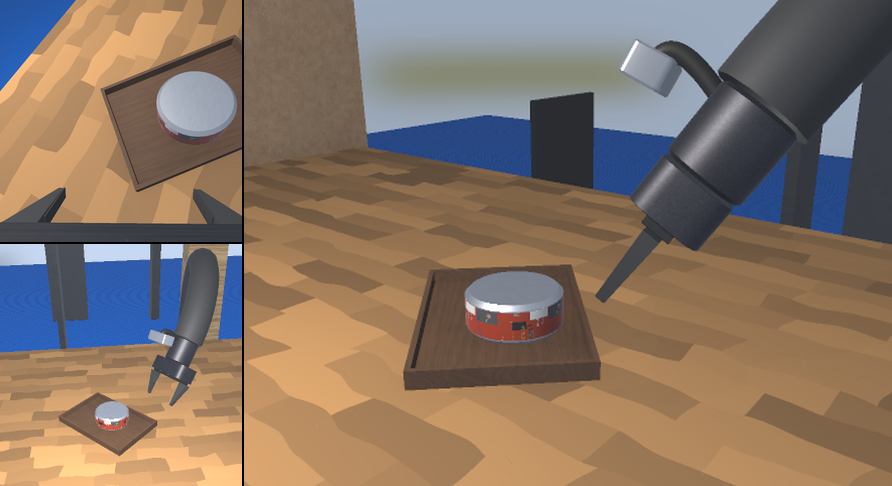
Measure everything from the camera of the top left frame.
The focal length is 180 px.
Operator: I need the actual distance from the can located at x=195, y=107 to the tray located at x=168, y=154, not the on-screen one. Reply in plain English.
Robot: The segment joining the can located at x=195, y=107 and the tray located at x=168, y=154 has a length of 6.1 cm.
Operator: ok so the can located at x=195, y=107 and the point at x=95, y=110, which one is further away from the camera in this shot
Reply in plain English.
Robot: Of the can located at x=195, y=107 and the point at x=95, y=110, the more remote from the camera is the point at x=95, y=110.
Operator: Need to know if the tray located at x=168, y=154 is further from the camera than the point at x=226, y=32. Answer yes or no.
Robot: no
Operator: Please tell me the depth of the point at x=216, y=58 as seen from the camera. Reply in plain English.
Robot: The point at x=216, y=58 has a depth from the camera of 25.1 cm.
Operator: I'd like the distance from the camera to the point at x=209, y=42. Reply in plain English.
Robot: The estimated depth of the point at x=209, y=42 from the camera is 27.1 cm.
Operator: Taking depth into account, what's the distance between the point at x=95, y=110 and the point at x=216, y=58? Reply in plain English.
Robot: Measured in 3D, the distance from the point at x=95, y=110 to the point at x=216, y=58 is 18.9 cm.
